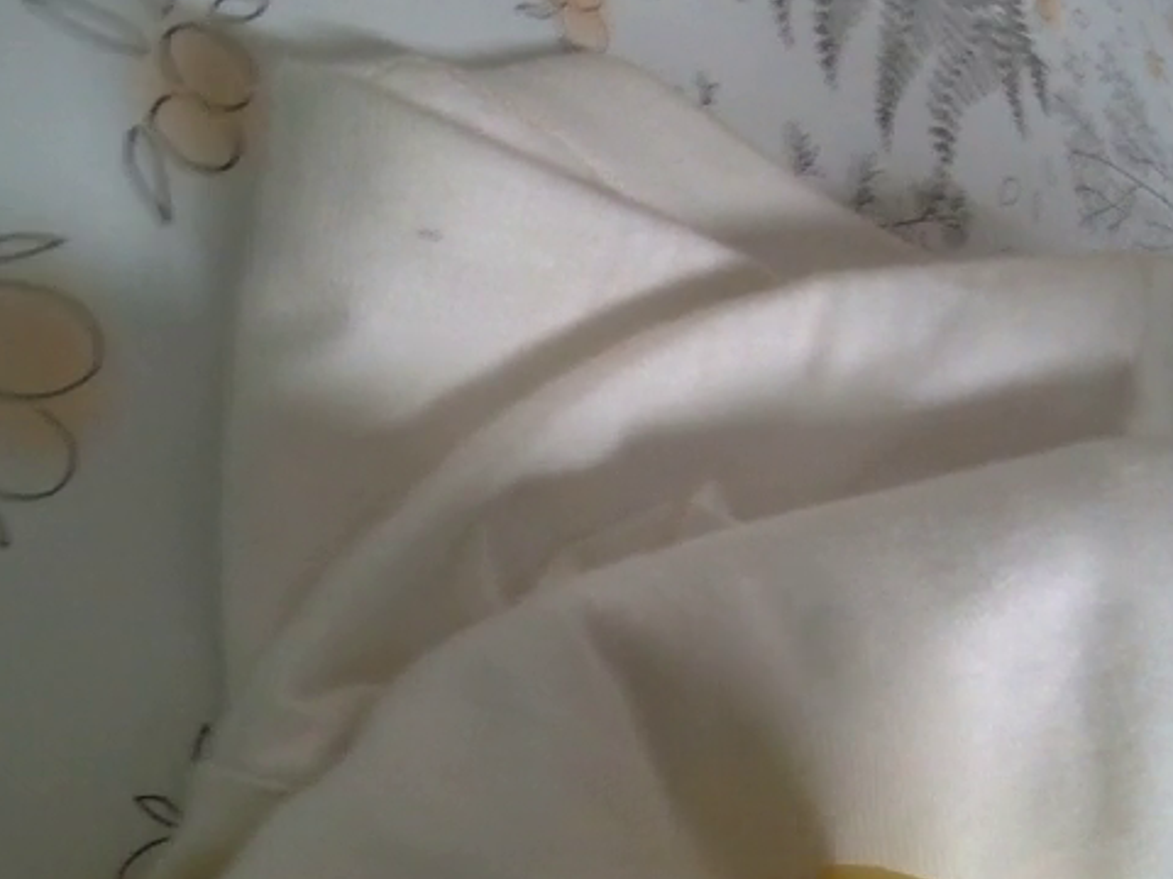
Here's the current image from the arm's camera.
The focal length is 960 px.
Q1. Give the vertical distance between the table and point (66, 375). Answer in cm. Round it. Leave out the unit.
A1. 0

